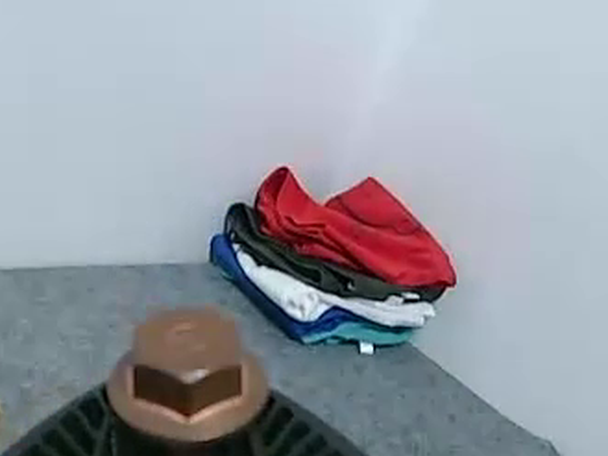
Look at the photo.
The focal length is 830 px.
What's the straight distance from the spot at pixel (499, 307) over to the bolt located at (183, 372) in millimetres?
686 millimeters
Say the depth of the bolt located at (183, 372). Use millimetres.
102 millimeters
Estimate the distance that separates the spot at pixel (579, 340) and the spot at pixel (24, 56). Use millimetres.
492 millimeters
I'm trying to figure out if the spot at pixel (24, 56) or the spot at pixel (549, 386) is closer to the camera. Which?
the spot at pixel (24, 56)
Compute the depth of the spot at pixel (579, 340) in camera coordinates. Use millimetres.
713 millimeters
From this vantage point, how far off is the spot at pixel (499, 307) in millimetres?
759 millimeters
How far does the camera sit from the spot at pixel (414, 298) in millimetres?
770 millimeters
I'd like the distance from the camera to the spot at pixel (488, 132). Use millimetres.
763 millimeters
